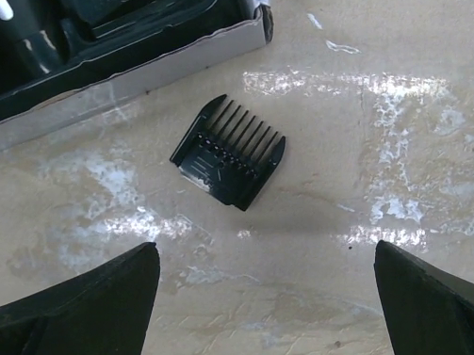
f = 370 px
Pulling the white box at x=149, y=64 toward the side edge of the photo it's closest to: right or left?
Left
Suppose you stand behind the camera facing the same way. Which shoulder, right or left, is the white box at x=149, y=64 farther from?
Right
